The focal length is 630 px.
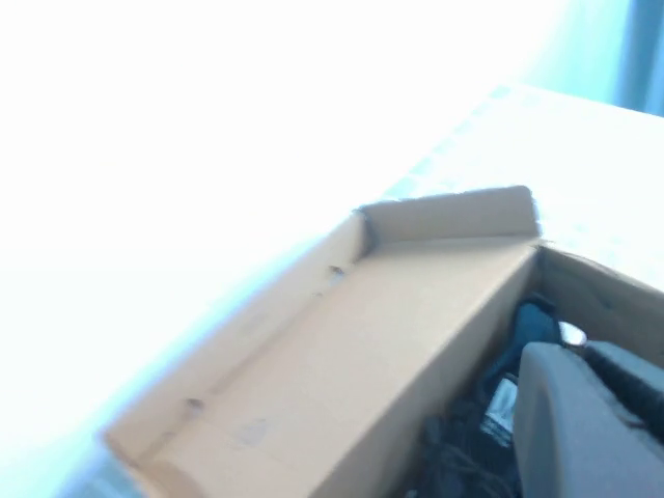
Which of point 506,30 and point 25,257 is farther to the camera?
point 506,30

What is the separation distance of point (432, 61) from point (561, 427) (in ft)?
2.25

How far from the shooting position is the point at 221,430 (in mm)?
465

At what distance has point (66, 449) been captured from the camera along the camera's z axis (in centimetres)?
49.0

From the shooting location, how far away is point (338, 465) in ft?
1.24

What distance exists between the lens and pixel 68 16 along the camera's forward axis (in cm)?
35.7

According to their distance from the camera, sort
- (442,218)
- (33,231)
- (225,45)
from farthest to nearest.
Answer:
(442,218)
(225,45)
(33,231)

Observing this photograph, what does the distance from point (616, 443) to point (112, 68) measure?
0.38 meters

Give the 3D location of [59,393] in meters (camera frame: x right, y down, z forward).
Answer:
(-0.194, 0.095, 0.459)

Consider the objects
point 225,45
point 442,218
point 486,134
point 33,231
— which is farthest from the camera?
point 486,134

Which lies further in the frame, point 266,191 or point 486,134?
point 486,134

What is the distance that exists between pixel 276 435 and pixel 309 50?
1.051 feet

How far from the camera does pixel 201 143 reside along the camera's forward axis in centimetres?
47.7

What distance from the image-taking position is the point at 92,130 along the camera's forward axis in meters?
0.40

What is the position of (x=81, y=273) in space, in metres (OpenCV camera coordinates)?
(-0.168, 0.007, 0.430)

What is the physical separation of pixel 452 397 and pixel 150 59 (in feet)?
1.01

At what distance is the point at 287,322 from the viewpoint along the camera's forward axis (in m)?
0.57

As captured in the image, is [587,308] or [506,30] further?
[506,30]

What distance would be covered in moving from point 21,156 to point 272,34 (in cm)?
21.9

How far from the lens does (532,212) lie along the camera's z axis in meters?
0.46

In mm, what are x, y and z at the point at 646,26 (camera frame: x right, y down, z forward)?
(558, -415, 1111)

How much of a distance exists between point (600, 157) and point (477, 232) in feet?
1.01

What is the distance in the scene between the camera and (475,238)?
518 mm
